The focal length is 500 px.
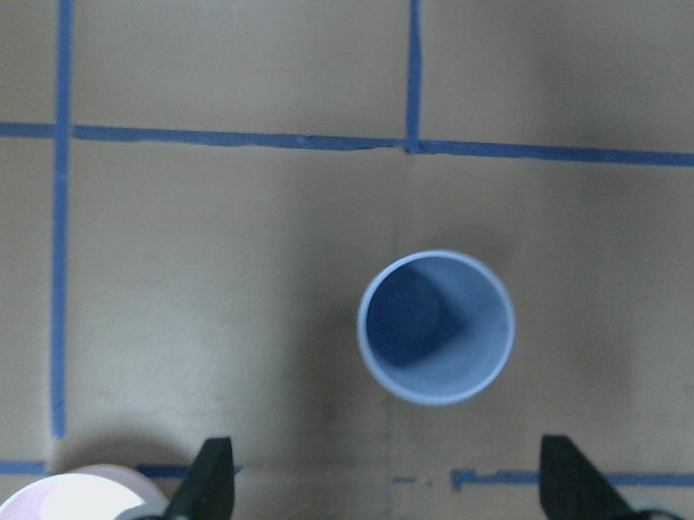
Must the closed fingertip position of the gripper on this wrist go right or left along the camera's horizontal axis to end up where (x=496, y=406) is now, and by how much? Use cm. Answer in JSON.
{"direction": "right", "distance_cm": 9.2}

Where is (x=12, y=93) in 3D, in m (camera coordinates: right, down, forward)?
(-0.237, -0.116, 0.348)

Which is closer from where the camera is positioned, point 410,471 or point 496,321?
point 496,321

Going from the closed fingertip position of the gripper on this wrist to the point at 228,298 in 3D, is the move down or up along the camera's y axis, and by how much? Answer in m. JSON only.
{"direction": "up", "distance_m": 0.031}

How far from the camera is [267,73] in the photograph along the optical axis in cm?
35.3

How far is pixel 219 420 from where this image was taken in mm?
354

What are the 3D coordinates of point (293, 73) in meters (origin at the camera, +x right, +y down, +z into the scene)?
(-0.041, -0.132, 0.354)

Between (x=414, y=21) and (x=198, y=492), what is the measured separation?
1.112 feet

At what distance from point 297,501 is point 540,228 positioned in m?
0.261

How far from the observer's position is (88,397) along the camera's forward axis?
1.152 ft

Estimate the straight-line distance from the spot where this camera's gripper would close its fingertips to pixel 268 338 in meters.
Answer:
0.207

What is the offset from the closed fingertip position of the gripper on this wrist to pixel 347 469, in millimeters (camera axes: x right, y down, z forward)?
(-15, 92, 197)

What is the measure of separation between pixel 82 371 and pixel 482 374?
27.2cm

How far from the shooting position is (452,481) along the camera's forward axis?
1.179 feet

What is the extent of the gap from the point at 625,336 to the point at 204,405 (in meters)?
0.306

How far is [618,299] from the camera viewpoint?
36.2 cm

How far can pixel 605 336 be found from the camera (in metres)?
0.362

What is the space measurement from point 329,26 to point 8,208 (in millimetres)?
258

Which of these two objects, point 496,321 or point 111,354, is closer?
point 496,321

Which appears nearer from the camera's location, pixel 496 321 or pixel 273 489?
pixel 496 321

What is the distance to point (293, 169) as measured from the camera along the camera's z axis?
0.355 meters

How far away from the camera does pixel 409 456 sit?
358mm

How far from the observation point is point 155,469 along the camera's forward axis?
13.88 inches

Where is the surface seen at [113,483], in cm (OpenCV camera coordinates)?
(-14.6, 13.8, 30.6)

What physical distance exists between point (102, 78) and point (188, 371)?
214 mm
